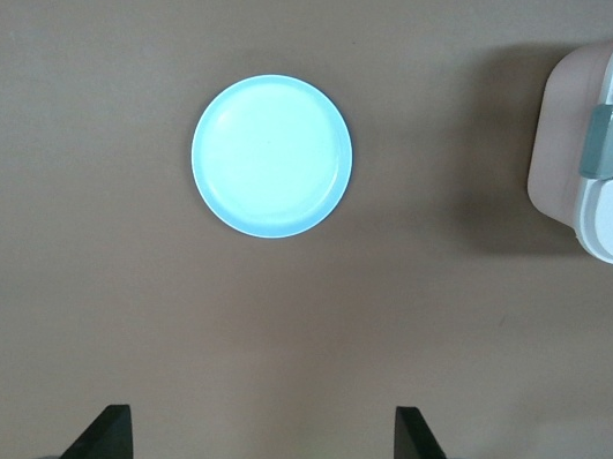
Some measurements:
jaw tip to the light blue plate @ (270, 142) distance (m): 0.413
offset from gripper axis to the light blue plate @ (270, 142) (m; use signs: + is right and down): -0.014, -0.171
